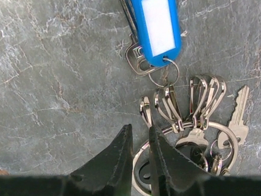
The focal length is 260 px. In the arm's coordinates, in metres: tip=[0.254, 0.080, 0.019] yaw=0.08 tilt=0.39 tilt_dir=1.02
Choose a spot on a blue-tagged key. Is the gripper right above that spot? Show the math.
Blue-tagged key: at (156, 15)
Going straight down, the gripper lands at: (135, 115)
Gap right in the picture ~ 0.011 m
Gap up in the picture ~ 0.062 m
Picture right, in the arm's axes = (cos(yaw), sin(yaw)) = (cos(0.08), sin(0.08)) = (0.997, 0.080)
Picture up, in the arm's axes = (-sin(yaw), cos(yaw)) = (-0.080, 0.997)
Move = gap right * picture right + gap up * picture up = 0.011 * (0.997, 0.080) + 0.062 * (-0.080, 0.997) = (0.006, 0.063) m
New position = tip + move = (0.254, 0.080) + (0.006, 0.063) = (0.260, 0.143) m
Distance to move = sqrt(0.006**2 + 0.063**2) = 0.063 m
Lined up (within 0.02 m)? 0.063 >= 0.02, so no
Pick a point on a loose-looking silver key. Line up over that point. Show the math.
Loose-looking silver key: at (239, 112)
Going straight down, the gripper lands at: (135, 115)
Gap right in the picture ~ 0.074 m
Gap up in the picture ~ -0.009 m
Picture right, in the arm's axes = (cos(yaw), sin(yaw)) = (cos(0.08), sin(0.08)) = (0.997, 0.080)
Picture up, in the arm's axes = (-sin(yaw), cos(yaw)) = (-0.080, 0.997)
Move = gap right * picture right + gap up * picture up = 0.074 * (0.997, 0.080) + (-0.009) * (-0.080, 0.997) = (0.074, -0.003) m
New position = tip + move = (0.254, 0.080) + (0.074, -0.003) = (0.328, 0.077) m
Distance to move = sqrt(0.074**2 + (-0.003)**2) = 0.074 m
Lined up already (within 0.02 m)? 0.074 >= 0.02, so no
